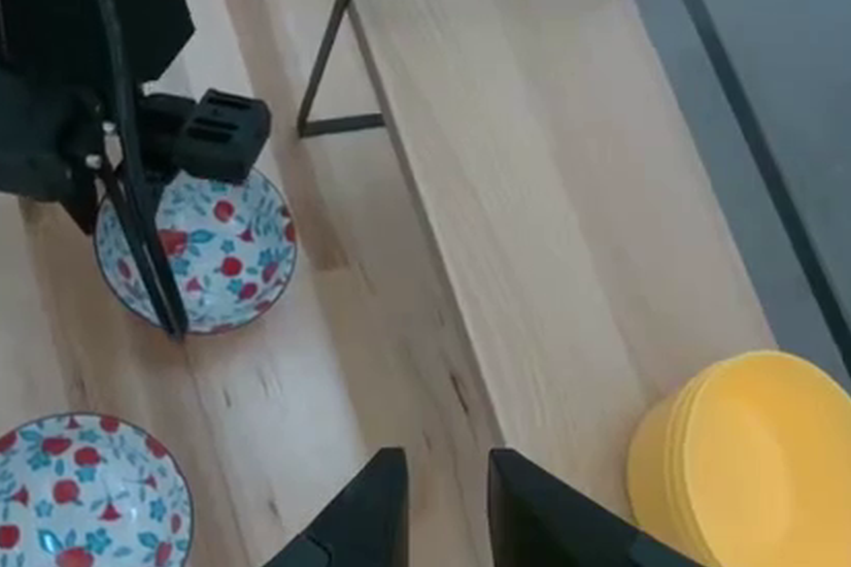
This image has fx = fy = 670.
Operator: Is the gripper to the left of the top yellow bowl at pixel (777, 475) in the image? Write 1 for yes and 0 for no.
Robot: 1
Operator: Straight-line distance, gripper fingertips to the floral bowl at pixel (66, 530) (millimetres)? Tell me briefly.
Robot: The floral bowl at pixel (66, 530) sits 349 mm from the gripper's fingertips.
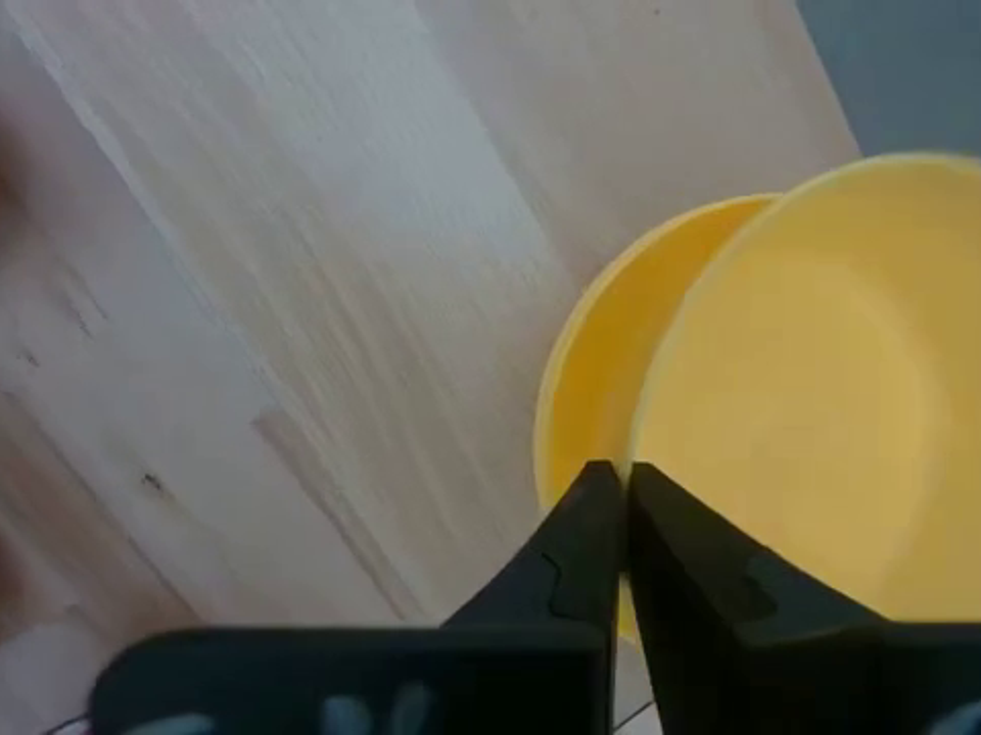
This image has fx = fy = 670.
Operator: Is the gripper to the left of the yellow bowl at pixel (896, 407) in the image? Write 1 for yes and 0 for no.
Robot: 1
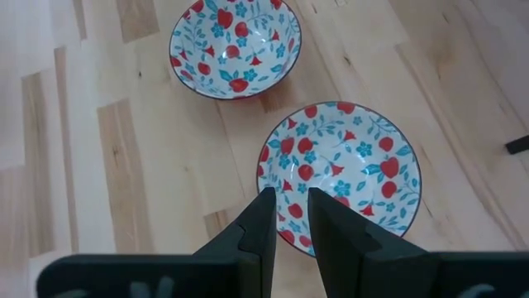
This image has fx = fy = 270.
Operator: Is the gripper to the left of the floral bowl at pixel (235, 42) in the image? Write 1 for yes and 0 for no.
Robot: 0
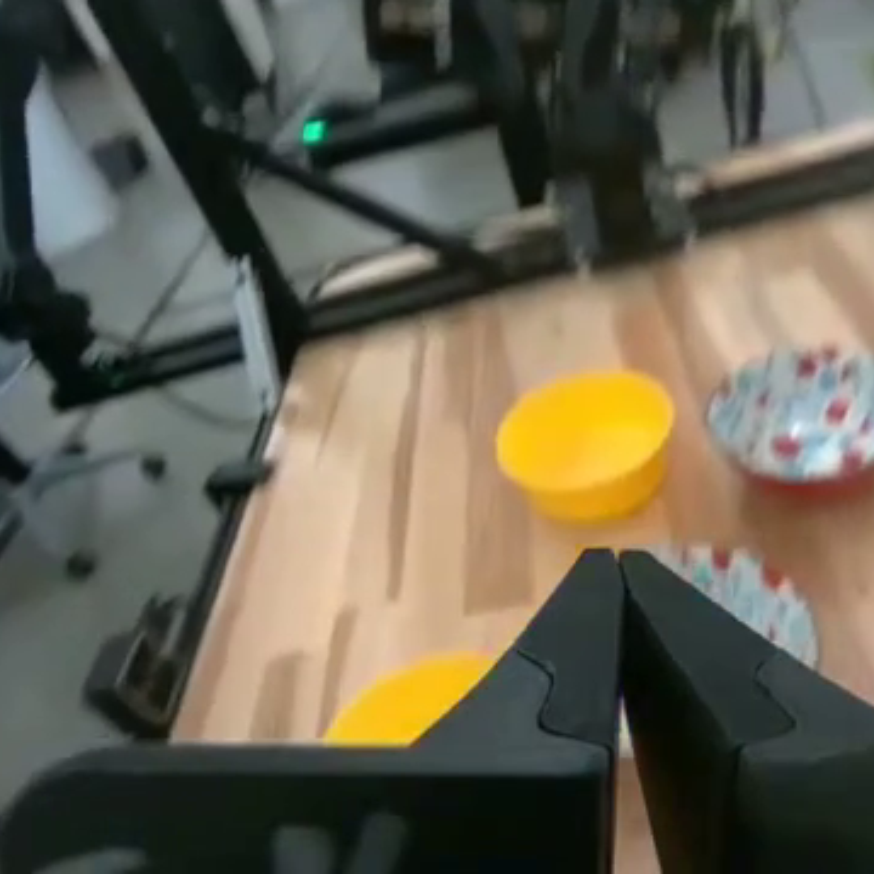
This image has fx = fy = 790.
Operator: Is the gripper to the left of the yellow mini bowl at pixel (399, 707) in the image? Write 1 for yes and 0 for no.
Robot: 0
